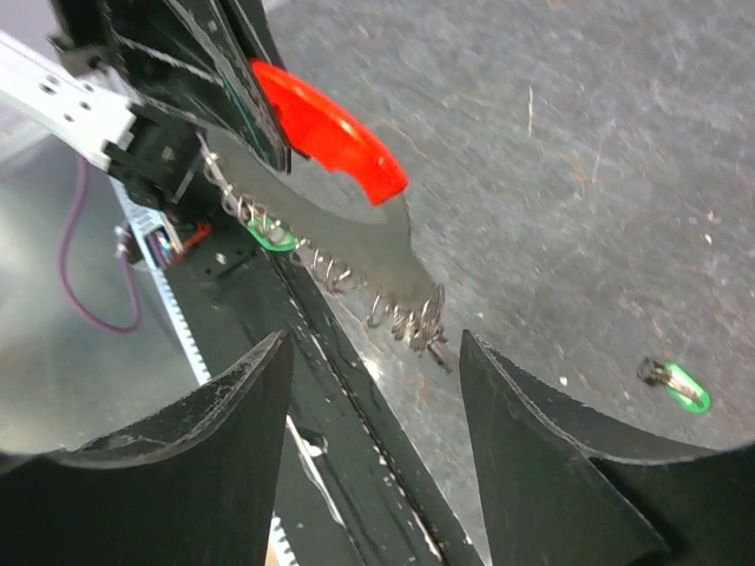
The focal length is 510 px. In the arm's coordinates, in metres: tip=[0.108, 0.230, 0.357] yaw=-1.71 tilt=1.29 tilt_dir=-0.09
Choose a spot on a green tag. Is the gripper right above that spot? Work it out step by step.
Green tag: pixel (698, 407)
Where the gripper would land: (446, 447)
Gap right in the image ~ 0.222 m
Gap up in the image ~ 0.027 m
Image right, in the arm's axes = (cos(yaw), sin(yaw)) = (cos(-1.71), sin(-1.71)) = (-0.139, -0.990)
Image up, in the arm's axes = (-sin(yaw), cos(yaw)) = (0.990, -0.139)
Move = gap right * image right + gap up * image up = 0.222 * (-0.139, -0.990) + 0.027 * (0.990, -0.139) = (-0.004, -0.224) m
Goal = tip + move = (0.108, 0.230) + (-0.004, -0.224) = (0.104, 0.006) m
Distance to move = sqrt((-0.004)**2 + (-0.224)**2) = 0.224 m
Lined up (within 0.02 m)? 0.224 >= 0.02, so no
